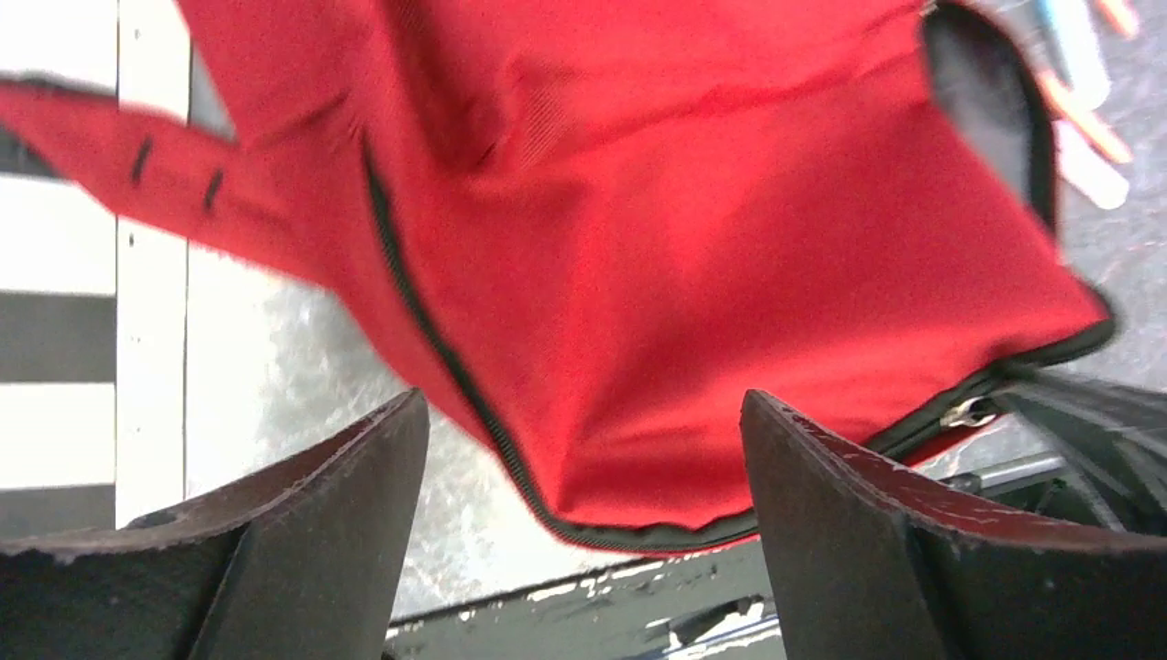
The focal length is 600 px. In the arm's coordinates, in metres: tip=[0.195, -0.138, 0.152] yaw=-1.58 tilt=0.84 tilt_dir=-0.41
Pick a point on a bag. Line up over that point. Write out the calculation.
Bag: at (688, 249)
Going straight down, the gripper lands at: (525, 372)
Gap right in the image ≈ 0.073 m
Gap up in the image ≈ 0.040 m
Image right, in the arm's axes = (cos(yaw), sin(yaw)) = (cos(-1.58), sin(-1.58)) = (-0.009, -1.000)
Image up, in the arm's axes = (-sin(yaw), cos(yaw)) = (1.000, -0.009)
Move = gap right · image right + gap up · image up = 0.073 · (-0.009, -1.000) + 0.040 · (1.000, -0.009) = (0.039, -0.073) m
Target = tip + move = (0.195, -0.138) + (0.039, -0.073) = (0.234, -0.211) m
Distance to move = √(0.039² + (-0.073)²) = 0.083 m
Lined up to begin with (within 0.02 m)? 0.083 ≥ 0.02, so no
